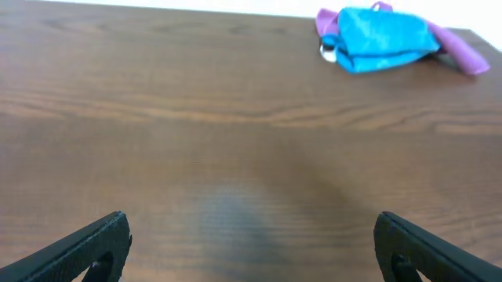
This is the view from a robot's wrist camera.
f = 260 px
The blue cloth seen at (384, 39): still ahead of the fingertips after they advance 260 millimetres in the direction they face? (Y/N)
Y.
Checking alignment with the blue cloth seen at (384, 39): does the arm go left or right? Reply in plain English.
To reach the blue cloth seen at (384, 39), the hand has to go right.
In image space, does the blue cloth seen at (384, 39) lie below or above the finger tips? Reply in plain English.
In the image, the blue cloth seen at (384, 39) is above the finger tips.
